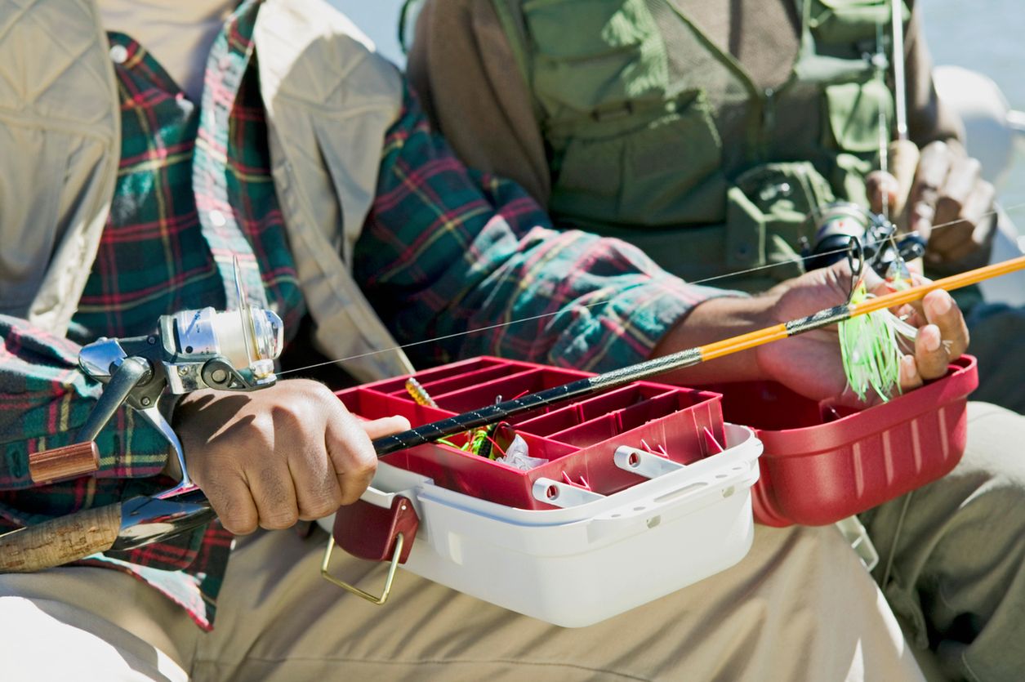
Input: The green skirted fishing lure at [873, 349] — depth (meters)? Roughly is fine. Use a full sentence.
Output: Relative to the camera, the green skirted fishing lure at [873, 349] sits at a depth of 1.23 m.
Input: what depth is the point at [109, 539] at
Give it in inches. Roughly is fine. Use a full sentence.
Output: The depth of the point at [109, 539] is 44 in.
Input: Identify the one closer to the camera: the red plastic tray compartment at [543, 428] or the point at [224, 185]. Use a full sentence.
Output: In this photo, of the red plastic tray compartment at [543, 428] and the point at [224, 185], the one closer to the camera is the red plastic tray compartment at [543, 428].
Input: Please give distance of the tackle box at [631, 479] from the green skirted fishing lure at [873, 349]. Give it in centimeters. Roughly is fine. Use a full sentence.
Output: The vector from the tackle box at [631, 479] to the green skirted fishing lure at [873, 349] has a length of 24 cm.
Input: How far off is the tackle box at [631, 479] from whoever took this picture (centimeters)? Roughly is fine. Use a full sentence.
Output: The depth of the tackle box at [631, 479] is 110 cm.
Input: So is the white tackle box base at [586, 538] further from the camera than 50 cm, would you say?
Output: Yes.
